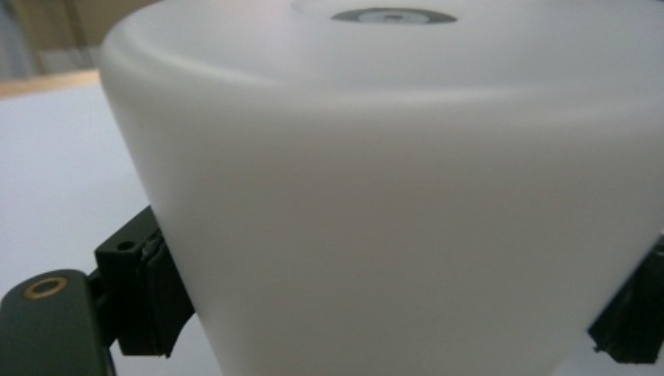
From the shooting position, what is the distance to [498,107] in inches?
1.78

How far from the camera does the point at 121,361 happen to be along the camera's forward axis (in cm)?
14.4

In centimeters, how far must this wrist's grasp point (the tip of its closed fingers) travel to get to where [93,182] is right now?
21.3

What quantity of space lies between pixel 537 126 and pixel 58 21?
1.648 metres

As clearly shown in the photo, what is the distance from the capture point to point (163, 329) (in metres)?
0.075

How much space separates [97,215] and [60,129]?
4.77 inches

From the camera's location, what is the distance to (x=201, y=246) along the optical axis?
6.3 cm

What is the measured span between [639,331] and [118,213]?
0.808 feet

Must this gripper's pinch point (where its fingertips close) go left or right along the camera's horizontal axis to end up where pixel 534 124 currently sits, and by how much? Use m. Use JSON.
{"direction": "right", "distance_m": 0.017}

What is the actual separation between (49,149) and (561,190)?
1.065 feet

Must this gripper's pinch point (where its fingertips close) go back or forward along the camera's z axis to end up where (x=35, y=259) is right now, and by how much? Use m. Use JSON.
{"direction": "forward", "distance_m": 0.072}

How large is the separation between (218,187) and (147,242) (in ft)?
0.109

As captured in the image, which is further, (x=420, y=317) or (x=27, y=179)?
(x=27, y=179)

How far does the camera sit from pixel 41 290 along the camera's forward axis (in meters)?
0.066

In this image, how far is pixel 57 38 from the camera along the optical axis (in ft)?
4.063

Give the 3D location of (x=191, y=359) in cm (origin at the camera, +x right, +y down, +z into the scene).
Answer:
(-6.3, 7.8, 15.3)

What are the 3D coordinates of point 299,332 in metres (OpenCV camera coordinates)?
(-0.006, 0.027, 0.064)

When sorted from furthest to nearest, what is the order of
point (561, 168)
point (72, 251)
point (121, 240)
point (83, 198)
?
point (83, 198), point (72, 251), point (121, 240), point (561, 168)

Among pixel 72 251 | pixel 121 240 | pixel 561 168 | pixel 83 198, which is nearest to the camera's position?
pixel 561 168

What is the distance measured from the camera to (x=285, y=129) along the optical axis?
0.046 m

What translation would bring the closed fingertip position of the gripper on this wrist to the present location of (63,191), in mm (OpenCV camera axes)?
(-188, 1, 112)

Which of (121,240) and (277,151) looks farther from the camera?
(121,240)

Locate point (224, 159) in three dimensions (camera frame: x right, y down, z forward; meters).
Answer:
(-0.016, -0.004, 0.049)

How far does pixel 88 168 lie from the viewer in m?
0.244

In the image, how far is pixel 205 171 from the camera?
0.170 ft

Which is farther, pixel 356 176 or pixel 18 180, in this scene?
pixel 18 180
